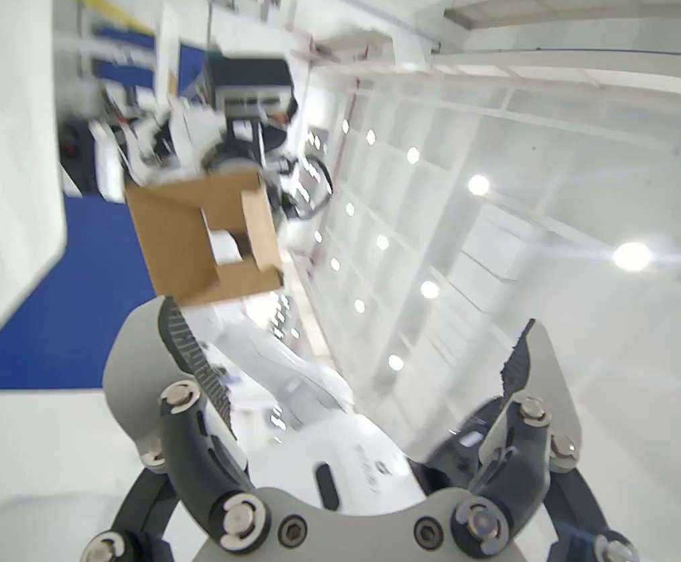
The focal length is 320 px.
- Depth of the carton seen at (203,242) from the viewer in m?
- 0.21 m
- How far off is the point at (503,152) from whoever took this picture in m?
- 5.50 m
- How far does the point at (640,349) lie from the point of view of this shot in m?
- 3.68 m
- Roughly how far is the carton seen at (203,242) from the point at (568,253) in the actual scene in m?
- 5.57 m
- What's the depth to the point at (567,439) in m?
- 0.08 m
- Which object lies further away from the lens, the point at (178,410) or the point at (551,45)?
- the point at (551,45)
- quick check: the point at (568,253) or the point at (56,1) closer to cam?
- the point at (56,1)
